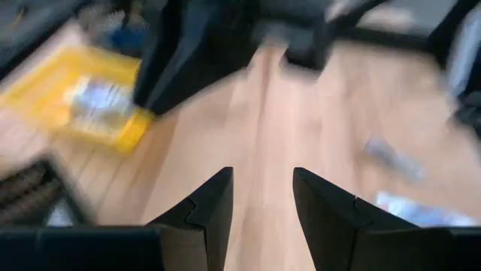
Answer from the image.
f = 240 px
left or right to line up w/ the yellow bin at (35, 95)? Tell me briefly. -> It's left for the yellow bin at (35, 95).
How far ahead, along the approach direction, is the yellow bin at (35, 95) from the gripper fingers? Tell me briefly. -> 201 mm more.
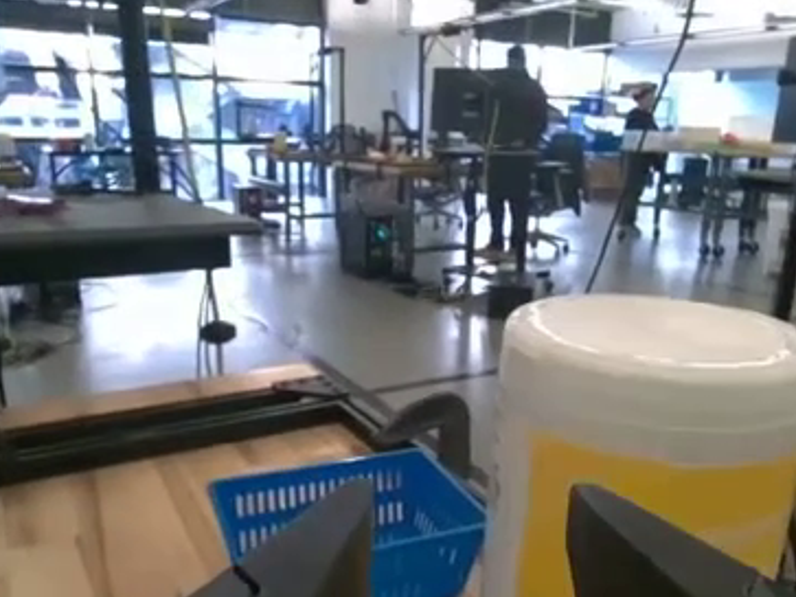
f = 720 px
left or right to line up w/ the blue bin at (406, 582)? Tell me briefly. -> It's left for the blue bin at (406, 582).
How far ahead, along the approach direction, is the blue bin at (406, 582) from the gripper fingers? Tell me briefly. -> 264 mm more.
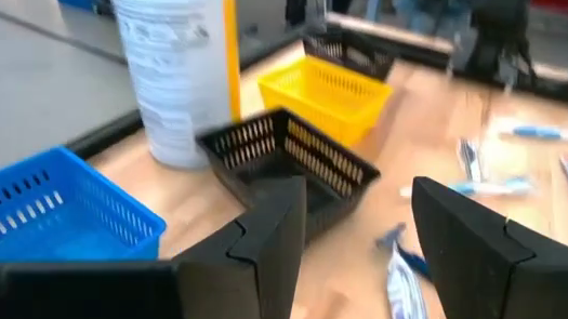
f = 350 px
left or right to line up w/ the small black bin at (269, 147)? Tell me briefly. -> It's left for the small black bin at (269, 147).
How far ahead, along the approach direction, is the blue bin at (58, 215) from the gripper fingers? Tell me briefly. -> 162 mm more.
